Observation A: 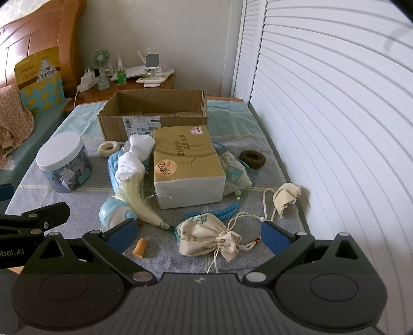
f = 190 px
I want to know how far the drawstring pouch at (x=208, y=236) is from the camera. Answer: roughly 224 mm
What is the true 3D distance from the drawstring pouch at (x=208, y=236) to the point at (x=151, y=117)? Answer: roughly 248 mm
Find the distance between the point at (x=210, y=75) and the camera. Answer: roughly 1008 mm
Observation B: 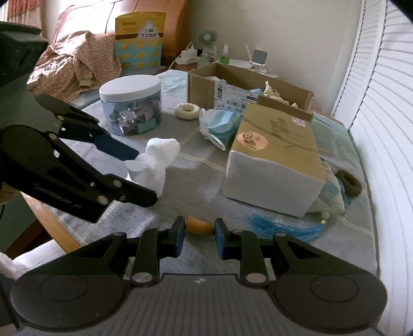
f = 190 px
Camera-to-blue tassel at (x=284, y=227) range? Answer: roughly 174 mm
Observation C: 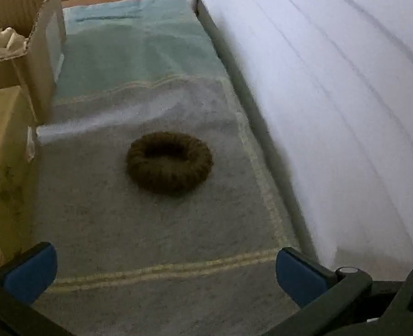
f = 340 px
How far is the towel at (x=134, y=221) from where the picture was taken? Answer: roughly 183 mm
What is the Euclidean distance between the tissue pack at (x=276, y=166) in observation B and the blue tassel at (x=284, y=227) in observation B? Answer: roughly 64 mm
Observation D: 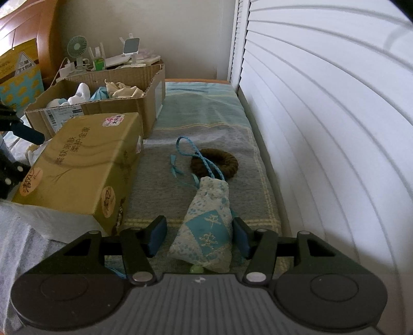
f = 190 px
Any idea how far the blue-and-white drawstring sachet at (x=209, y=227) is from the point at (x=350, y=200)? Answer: roughly 97 mm
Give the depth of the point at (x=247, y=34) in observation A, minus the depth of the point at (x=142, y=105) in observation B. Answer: 437 mm
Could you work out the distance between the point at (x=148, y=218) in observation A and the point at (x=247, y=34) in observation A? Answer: roughly 893 mm
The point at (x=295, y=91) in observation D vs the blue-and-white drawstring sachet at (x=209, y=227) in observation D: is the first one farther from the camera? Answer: yes
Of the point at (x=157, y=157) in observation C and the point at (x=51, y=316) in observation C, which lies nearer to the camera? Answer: the point at (x=51, y=316) in observation C
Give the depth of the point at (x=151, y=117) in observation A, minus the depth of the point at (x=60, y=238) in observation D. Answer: 217 mm
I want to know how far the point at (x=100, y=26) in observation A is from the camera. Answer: roughly 716 mm
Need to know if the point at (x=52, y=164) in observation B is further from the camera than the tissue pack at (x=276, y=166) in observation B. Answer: no
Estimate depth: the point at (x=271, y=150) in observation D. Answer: roughly 246 mm
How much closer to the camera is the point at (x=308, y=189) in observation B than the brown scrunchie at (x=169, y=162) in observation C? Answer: 35 mm
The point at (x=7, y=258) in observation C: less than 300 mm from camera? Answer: yes
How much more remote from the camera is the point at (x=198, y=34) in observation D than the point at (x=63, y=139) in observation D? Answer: roughly 584 mm
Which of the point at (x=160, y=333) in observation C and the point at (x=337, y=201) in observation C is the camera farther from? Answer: the point at (x=337, y=201) in observation C
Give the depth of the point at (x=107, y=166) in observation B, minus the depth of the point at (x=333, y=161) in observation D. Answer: 111 mm
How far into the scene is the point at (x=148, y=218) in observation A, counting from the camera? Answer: roughly 257 mm
